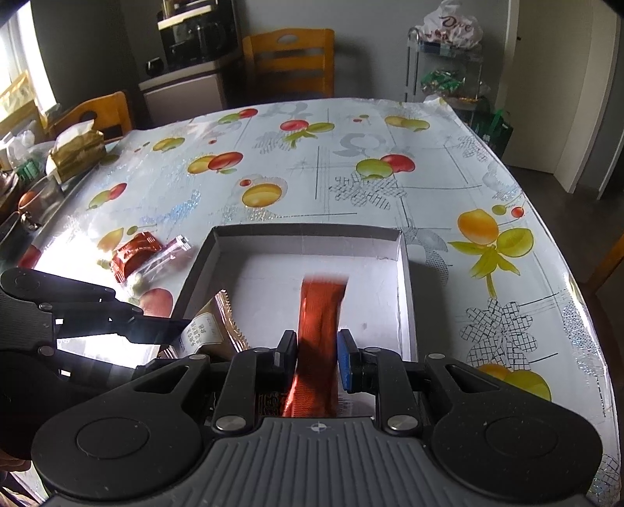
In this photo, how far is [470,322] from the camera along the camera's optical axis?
0.24 metres

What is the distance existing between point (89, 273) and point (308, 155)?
0.38 m

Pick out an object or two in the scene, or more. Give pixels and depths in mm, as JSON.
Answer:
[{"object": "long orange-red foil stick packet", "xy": [318, 332], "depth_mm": 150}]

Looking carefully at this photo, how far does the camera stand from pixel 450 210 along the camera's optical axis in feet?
1.10

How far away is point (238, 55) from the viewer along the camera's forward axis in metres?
1.08

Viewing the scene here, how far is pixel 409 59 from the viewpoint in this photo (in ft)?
3.56

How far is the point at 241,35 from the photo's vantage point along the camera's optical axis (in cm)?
106.9

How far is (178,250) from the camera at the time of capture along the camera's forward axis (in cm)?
31.1

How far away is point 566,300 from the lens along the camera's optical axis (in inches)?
8.26

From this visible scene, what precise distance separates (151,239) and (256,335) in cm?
20.8

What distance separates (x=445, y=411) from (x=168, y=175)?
1.735 feet

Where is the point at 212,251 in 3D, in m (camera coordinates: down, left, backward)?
(-0.016, 0.110, -0.288)

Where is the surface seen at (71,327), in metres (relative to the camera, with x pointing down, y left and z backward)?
(0.035, 0.142, -0.120)

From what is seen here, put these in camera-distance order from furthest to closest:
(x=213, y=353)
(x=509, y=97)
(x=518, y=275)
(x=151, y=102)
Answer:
(x=509, y=97)
(x=151, y=102)
(x=518, y=275)
(x=213, y=353)

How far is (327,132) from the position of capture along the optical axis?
19.25 inches

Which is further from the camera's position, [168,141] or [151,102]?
[151,102]

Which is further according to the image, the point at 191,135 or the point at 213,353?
the point at 191,135

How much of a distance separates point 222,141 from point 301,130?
0.511 feet
